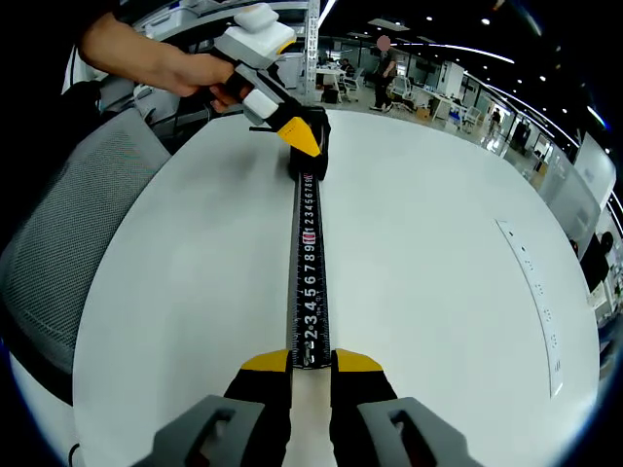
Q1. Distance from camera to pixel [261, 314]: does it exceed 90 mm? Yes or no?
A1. yes

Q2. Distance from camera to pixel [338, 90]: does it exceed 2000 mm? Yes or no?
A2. yes

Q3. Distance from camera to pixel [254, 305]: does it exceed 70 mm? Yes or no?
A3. yes

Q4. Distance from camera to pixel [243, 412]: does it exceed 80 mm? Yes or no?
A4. no

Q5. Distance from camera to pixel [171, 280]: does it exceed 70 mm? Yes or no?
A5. yes

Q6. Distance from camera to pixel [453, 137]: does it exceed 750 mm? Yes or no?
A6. no

